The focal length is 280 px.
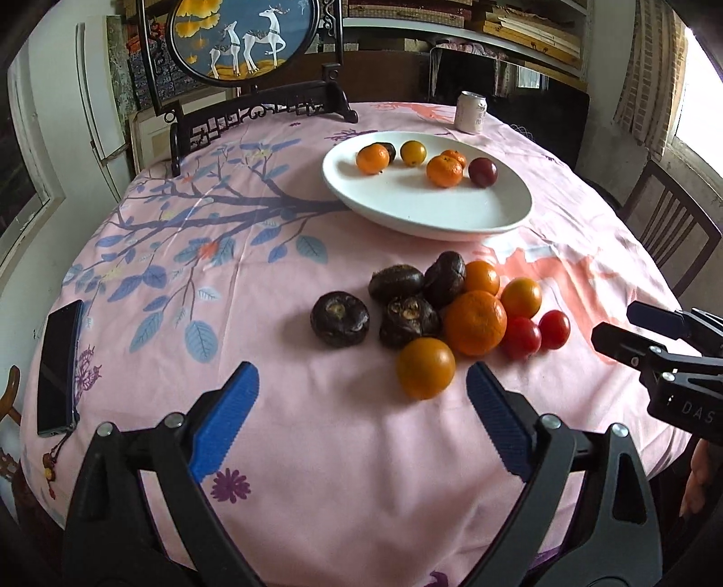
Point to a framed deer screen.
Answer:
[244, 40]

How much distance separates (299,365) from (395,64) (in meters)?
1.286

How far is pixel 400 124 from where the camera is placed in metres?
0.508

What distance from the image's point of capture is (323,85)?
1.602ft

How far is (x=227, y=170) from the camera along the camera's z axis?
1.244 feet

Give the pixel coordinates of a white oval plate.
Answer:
[406,211]

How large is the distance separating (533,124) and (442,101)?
5.027 ft

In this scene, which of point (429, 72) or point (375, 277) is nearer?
point (375, 277)

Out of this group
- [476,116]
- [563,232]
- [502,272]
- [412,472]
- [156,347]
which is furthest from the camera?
[476,116]

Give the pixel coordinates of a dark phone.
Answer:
[59, 366]

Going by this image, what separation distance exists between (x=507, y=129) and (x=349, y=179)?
0.510 meters

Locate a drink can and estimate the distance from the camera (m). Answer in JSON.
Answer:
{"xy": [471, 111], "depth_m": 0.463}

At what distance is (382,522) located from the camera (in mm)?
112

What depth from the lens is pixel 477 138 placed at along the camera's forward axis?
47.4 centimetres

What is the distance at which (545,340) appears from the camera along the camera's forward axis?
179mm

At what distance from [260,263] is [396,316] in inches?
5.36

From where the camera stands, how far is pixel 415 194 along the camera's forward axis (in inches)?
12.13

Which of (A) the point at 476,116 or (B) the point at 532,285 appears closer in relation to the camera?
(B) the point at 532,285

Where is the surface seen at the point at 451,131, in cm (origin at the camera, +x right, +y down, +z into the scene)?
(18.8, -32.6, 49.5)

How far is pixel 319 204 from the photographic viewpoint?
0.993ft

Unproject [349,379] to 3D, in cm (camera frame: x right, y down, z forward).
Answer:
(-0.8, 6.1, 17.6)
